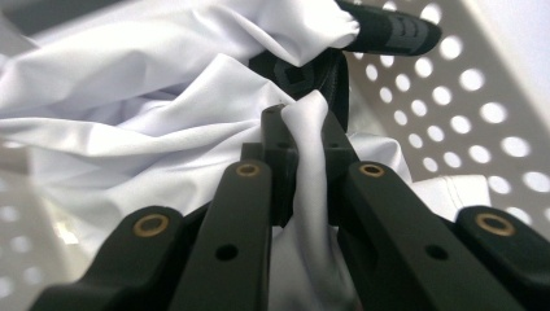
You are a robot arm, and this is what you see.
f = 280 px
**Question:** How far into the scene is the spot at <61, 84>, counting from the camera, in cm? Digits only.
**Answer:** 11.7

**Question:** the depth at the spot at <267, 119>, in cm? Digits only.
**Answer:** 10.7

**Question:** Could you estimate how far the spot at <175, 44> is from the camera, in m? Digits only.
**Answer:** 0.128

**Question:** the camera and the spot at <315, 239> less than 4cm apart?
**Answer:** No

